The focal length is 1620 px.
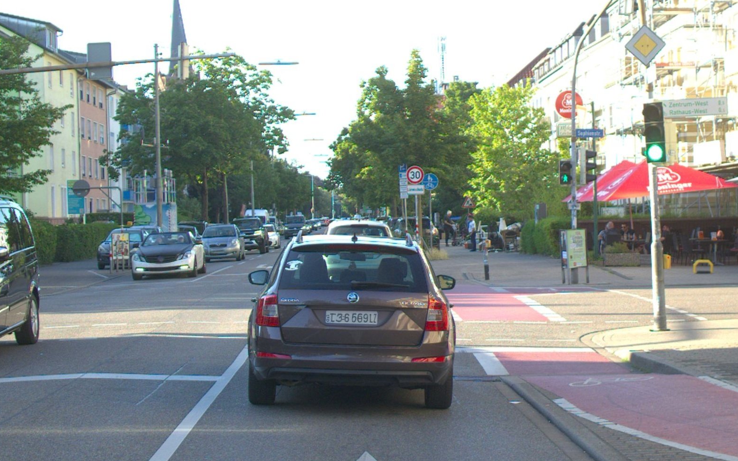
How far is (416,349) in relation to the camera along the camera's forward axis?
12506mm

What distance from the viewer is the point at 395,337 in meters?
12.4

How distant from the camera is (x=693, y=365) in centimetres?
1653

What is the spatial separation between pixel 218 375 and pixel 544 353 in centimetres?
486

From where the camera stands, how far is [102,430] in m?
12.1

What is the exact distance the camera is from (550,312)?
25866mm

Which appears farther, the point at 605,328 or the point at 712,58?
the point at 712,58

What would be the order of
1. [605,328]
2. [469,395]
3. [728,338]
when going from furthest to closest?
1. [605,328]
2. [728,338]
3. [469,395]

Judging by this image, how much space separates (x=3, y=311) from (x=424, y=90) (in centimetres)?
4105

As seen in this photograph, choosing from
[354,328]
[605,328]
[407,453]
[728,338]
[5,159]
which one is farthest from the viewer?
[5,159]

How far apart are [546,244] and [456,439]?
154ft

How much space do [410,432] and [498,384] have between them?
437 centimetres

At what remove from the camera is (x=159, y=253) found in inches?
1820

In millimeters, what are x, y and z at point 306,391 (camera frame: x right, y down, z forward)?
(-491, 1268, 12746)

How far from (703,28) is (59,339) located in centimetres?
4274

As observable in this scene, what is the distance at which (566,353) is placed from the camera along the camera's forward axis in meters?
19.6

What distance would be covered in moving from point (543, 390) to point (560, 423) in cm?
239

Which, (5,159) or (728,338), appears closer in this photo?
(728,338)

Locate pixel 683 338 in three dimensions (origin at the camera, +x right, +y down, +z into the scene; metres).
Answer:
(4.08, 1.39, 20.90)

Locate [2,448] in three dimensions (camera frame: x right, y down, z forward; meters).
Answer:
(-2.50, 1.48, 11.02)

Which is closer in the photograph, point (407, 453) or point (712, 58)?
point (407, 453)

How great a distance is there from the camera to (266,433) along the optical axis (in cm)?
1193

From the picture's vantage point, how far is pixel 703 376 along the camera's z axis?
50.1ft
